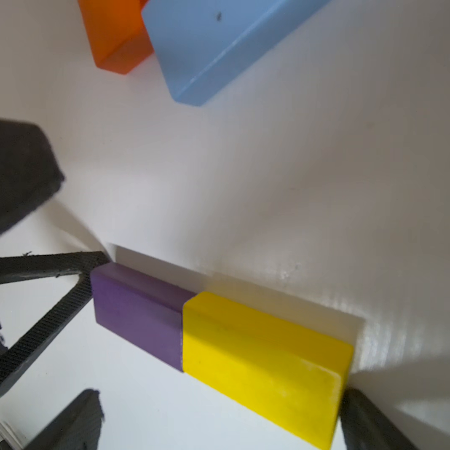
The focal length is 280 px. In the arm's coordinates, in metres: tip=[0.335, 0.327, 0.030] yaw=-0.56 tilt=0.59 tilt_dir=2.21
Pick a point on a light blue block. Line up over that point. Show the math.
Light blue block: pixel (210, 37)
Where the gripper would land: (230, 396)
Offset right in the picture ~ -0.007 m
Offset up in the picture ~ 0.105 m
Picture right, in the arm's axes = (cos(yaw), sin(yaw)) = (cos(-0.56), sin(-0.56)) = (0.847, -0.531)
Picture up, in the arm's axes = (-sin(yaw), cos(yaw)) = (0.531, 0.847)
Move = offset right * picture right + offset up * picture up = -0.007 * (0.847, -0.531) + 0.105 * (0.531, 0.847) = (0.050, 0.093) m
Target = tip + move = (0.335, 0.327) + (0.050, 0.093) = (0.385, 0.420) m
Length of the move = sqrt(0.050**2 + 0.093**2) = 0.106 m
Lined up before the move (within 0.02 m)? 0.106 >= 0.02, so no
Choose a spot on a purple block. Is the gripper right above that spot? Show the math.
Purple block: pixel (137, 302)
Where the gripper would land: (230, 396)
Offset right in the picture ~ -0.046 m
Offset up in the picture ~ 0.022 m
Picture right, in the arm's axes = (cos(yaw), sin(yaw)) = (cos(-0.56), sin(-0.56)) = (0.847, -0.531)
Picture up, in the arm's axes = (-sin(yaw), cos(yaw)) = (0.531, 0.847)
Move = offset right * picture right + offset up * picture up = -0.046 * (0.847, -0.531) + 0.022 * (0.531, 0.847) = (-0.027, 0.043) m
Target = tip + move = (0.335, 0.327) + (-0.027, 0.043) = (0.308, 0.370) m
Length of the move = sqrt((-0.027)**2 + 0.043**2) = 0.051 m
Lined up (within 0.02 m)? 0.051 >= 0.02, so no
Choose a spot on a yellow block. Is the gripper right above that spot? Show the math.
Yellow block: pixel (277, 365)
Where the gripper would land: (230, 396)
Offset right in the picture ~ 0.017 m
Offset up in the picture ~ 0.018 m
Picture right, in the arm's axes = (cos(yaw), sin(yaw)) = (cos(-0.56), sin(-0.56)) = (0.847, -0.531)
Picture up, in the arm's axes = (-sin(yaw), cos(yaw)) = (0.531, 0.847)
Move = offset right * picture right + offset up * picture up = 0.017 * (0.847, -0.531) + 0.018 * (0.531, 0.847) = (0.024, 0.006) m
Target = tip + move = (0.335, 0.327) + (0.024, 0.006) = (0.359, 0.333) m
Length of the move = sqrt(0.024**2 + 0.006**2) = 0.025 m
Lined up (within 0.02 m)? 0.025 >= 0.02, so no
